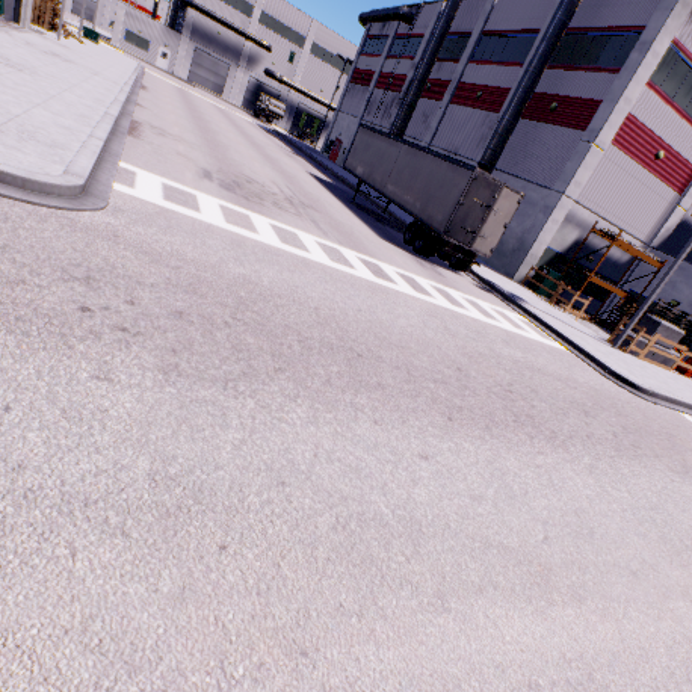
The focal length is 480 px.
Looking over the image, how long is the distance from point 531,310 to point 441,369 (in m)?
12.1

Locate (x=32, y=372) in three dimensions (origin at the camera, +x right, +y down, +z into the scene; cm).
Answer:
(-269, 25, 426)

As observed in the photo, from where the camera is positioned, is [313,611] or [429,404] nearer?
[313,611]

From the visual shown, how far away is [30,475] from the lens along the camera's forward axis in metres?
3.29

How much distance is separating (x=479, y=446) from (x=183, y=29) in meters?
83.3

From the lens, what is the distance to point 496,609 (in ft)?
12.7

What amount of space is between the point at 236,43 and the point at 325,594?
86.4 meters

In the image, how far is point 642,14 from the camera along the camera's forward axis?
2438 centimetres

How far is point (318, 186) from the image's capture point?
28534 mm

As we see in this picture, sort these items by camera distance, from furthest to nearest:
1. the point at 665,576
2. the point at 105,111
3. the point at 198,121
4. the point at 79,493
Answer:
the point at 198,121
the point at 105,111
the point at 665,576
the point at 79,493

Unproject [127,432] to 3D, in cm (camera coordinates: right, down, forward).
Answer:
(-182, 75, 405)

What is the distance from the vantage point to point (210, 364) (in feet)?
18.5

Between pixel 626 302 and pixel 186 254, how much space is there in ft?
88.5

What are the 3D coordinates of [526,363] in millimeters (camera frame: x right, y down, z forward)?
(4719, 502, 12437)

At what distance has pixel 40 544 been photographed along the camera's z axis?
2863 mm

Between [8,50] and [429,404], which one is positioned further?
[8,50]

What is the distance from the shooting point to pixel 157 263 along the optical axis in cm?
775

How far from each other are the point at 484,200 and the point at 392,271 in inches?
261

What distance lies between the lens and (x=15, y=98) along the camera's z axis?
12624 mm

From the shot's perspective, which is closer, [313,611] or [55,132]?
[313,611]

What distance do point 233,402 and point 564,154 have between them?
27.0 m

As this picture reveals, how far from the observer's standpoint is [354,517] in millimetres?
4229

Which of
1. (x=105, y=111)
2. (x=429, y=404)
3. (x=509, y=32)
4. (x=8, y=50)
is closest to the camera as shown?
(x=429, y=404)
